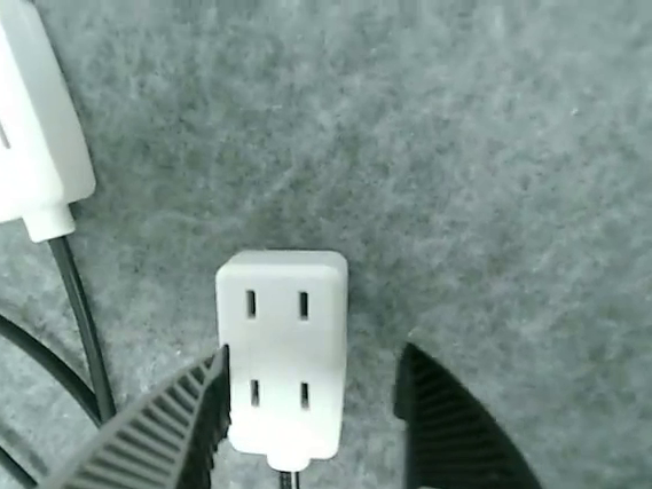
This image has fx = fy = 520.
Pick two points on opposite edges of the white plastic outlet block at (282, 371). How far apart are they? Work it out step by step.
Physical size ≈ 6.0 cm
Endpoints: (282, 251), (282, 470)
Size in the image = 470 - 251 = 219 px
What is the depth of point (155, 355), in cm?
15.4
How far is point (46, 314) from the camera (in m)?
0.155
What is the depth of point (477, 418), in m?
0.098
